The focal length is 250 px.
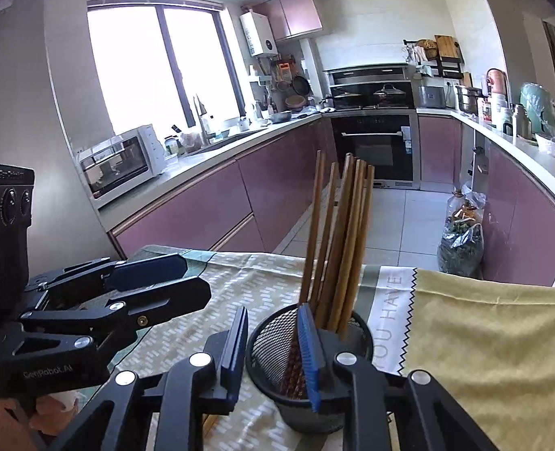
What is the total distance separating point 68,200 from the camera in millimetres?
477

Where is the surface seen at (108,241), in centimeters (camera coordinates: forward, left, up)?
(59.3, 48.3, -3.5)

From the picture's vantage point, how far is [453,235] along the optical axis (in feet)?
3.45

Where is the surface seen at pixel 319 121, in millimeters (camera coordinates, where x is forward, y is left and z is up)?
(2198, -395, 992)

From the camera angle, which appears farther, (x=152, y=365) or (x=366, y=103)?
(x=366, y=103)

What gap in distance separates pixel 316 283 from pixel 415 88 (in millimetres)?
2680

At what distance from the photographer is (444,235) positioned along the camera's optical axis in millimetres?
1112

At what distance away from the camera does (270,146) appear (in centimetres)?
151.0

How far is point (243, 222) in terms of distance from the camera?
1.28 meters

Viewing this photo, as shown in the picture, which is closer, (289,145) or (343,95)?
(289,145)

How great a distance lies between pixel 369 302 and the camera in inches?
11.13

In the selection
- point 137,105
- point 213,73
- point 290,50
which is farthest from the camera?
point 290,50

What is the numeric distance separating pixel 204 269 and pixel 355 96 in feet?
7.72

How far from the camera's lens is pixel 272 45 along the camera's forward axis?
2159mm

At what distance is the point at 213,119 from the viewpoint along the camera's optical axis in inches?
67.51

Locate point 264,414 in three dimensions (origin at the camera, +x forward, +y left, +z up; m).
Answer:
(0.187, 0.012, -0.179)

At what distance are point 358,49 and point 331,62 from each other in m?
0.35

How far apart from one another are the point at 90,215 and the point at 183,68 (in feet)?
5.57

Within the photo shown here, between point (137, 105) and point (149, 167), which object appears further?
point (137, 105)

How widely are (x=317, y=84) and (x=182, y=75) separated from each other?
4.923 ft

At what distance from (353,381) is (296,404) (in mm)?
79

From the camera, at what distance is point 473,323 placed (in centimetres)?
20.3

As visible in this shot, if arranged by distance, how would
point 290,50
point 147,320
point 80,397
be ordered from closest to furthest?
point 147,320 < point 80,397 < point 290,50
